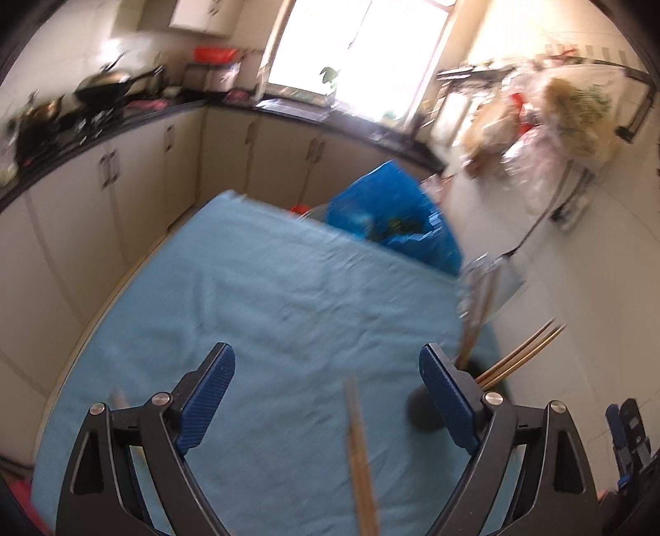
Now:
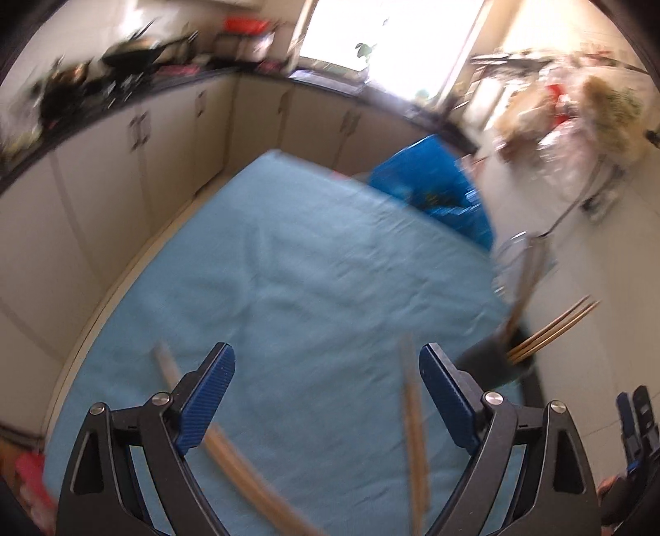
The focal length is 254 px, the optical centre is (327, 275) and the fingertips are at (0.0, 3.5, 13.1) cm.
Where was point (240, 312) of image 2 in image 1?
[186, 360]
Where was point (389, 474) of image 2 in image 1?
[335, 511]
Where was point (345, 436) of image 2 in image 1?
[288, 476]
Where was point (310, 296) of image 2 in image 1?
[252, 342]
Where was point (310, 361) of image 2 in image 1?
[251, 406]
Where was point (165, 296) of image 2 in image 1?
[121, 346]
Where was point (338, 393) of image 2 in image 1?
[279, 435]
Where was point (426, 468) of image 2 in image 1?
[373, 506]
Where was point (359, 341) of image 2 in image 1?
[299, 386]
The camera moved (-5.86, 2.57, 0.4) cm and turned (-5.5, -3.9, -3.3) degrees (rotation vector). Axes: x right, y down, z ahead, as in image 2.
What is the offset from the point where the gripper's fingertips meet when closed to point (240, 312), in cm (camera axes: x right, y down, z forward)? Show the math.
Same point in image 1: (186, 360)
Lens distortion: too large to triangulate
Depth ~ 27.7 cm
Right of the camera ~ -10.0 cm
Down from the camera ~ 4.2 cm
From the fingertips = (right, down, depth) - fingertips = (-10.0, 4.2, 27.7) - (0.0, 3.5, 13.1) = (-10.0, 0.7, 14.6) cm
If I closed now, would that point be between the fingertips? no
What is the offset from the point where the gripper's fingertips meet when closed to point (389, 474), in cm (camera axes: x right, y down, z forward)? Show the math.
Same point in image 1: (335, 511)
Lens distortion: too large to triangulate
Depth ~ 20.6 cm
Right of the camera ~ 6.7 cm
Down from the camera ~ 21.5 cm
From the fingertips = (right, down, depth) - fingertips = (6.7, 21.5, 20.6) - (0.0, 3.5, 13.1) = (6.7, 18.0, 7.5) cm
If I closed now, would that point be between the fingertips? no
